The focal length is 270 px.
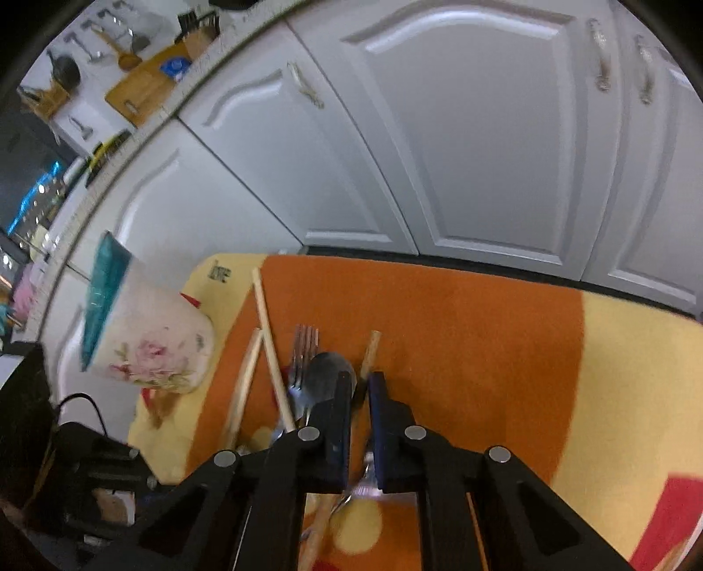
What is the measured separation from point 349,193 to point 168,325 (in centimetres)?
52.7

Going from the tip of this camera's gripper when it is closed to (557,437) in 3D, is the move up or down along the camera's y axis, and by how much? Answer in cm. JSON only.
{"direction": "down", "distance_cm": 2.4}

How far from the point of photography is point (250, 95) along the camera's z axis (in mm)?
379

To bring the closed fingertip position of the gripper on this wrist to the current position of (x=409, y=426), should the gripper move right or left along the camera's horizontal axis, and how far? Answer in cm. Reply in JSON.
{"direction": "right", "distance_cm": 1.7}

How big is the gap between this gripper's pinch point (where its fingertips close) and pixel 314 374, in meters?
0.034

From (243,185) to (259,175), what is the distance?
0.099 meters

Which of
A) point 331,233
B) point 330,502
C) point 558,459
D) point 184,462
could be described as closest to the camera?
point 558,459

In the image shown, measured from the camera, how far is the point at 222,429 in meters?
0.189

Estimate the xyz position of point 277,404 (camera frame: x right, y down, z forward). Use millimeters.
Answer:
(-53, 64, 176)

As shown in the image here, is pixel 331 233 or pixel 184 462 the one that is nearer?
pixel 184 462

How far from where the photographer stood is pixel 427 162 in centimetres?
42.3

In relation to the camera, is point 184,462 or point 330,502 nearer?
point 330,502

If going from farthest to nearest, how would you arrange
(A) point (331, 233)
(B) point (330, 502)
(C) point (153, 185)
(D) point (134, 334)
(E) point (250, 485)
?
(A) point (331, 233)
(C) point (153, 185)
(D) point (134, 334)
(B) point (330, 502)
(E) point (250, 485)

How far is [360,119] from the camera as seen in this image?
38.5 centimetres

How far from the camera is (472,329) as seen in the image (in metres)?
0.138

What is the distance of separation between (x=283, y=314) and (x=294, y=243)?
2.619 feet

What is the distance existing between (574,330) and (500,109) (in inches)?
13.36

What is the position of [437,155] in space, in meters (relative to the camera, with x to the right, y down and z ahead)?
(0.145, -0.271, 0.396)

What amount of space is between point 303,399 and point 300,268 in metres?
0.113

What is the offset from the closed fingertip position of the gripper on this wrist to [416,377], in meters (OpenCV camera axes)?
(0.033, -0.001, 0.013)

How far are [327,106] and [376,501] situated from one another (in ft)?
1.738

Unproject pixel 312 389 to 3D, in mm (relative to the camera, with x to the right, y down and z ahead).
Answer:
(-24, 45, 152)

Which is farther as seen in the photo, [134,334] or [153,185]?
[153,185]

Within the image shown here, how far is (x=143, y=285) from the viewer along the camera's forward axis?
0.171 m

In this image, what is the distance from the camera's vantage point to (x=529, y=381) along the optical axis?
0.112m

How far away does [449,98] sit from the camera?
0.923ft

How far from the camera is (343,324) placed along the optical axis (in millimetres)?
179
